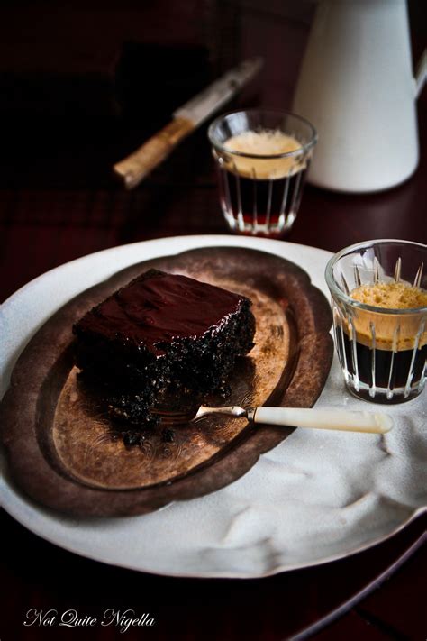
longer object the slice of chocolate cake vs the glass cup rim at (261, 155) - The slice of chocolate cake
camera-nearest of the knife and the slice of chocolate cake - The slice of chocolate cake
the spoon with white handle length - 12.5 cm
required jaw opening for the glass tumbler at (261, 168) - 6.5 cm
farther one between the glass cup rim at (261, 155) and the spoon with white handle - The glass cup rim
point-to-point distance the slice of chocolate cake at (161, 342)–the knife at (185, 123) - 29.9 cm
